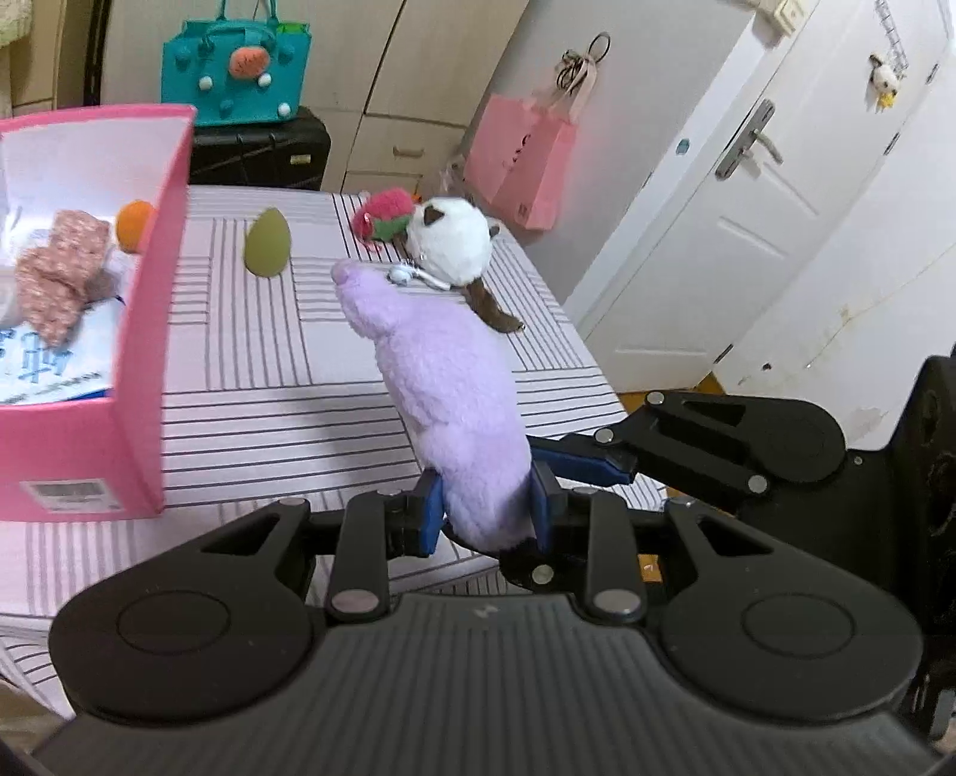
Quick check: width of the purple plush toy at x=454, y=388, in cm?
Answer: 4.2 centimetres
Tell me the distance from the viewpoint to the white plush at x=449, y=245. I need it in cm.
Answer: 36.7 centimetres
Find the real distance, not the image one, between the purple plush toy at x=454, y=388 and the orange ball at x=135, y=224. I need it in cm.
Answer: 30.2 centimetres
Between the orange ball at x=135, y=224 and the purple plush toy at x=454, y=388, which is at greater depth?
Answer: the orange ball
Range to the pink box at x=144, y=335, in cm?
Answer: 16.1 centimetres
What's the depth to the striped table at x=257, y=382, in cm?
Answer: 25.7 centimetres
